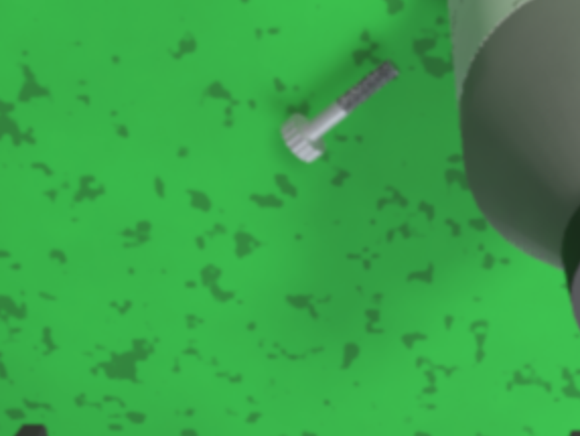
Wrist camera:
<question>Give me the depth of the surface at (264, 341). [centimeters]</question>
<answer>38.7</answer>
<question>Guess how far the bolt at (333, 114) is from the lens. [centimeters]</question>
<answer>32.7</answer>
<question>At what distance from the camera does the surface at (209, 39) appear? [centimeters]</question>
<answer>32.9</answer>
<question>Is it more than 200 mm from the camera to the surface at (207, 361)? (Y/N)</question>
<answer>Y</answer>
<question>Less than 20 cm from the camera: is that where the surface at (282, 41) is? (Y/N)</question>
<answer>N</answer>
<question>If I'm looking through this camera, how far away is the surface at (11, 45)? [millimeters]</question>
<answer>336</answer>
